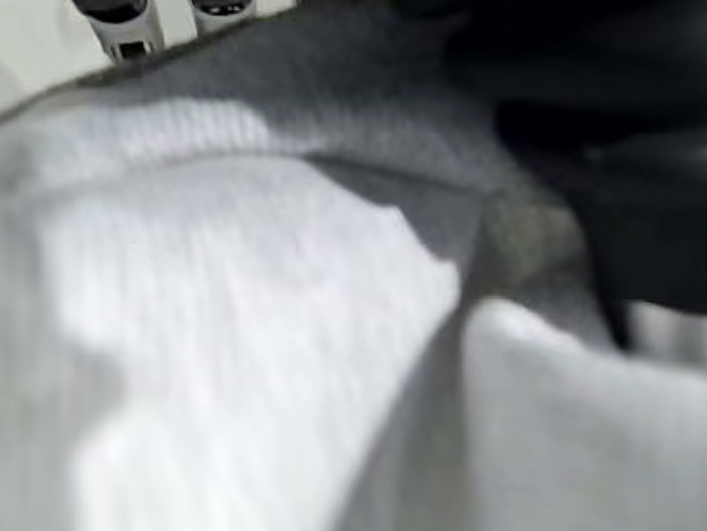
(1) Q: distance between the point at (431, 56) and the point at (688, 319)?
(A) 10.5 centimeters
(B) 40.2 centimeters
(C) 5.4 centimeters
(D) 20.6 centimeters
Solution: (C) 5.4 centimeters
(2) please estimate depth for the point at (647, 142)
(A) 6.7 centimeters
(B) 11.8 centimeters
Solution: (A) 6.7 centimeters
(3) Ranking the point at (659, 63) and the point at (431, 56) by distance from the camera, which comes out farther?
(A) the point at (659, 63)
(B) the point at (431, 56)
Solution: (B) the point at (431, 56)
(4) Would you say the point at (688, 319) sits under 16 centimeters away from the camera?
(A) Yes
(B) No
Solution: (A) Yes
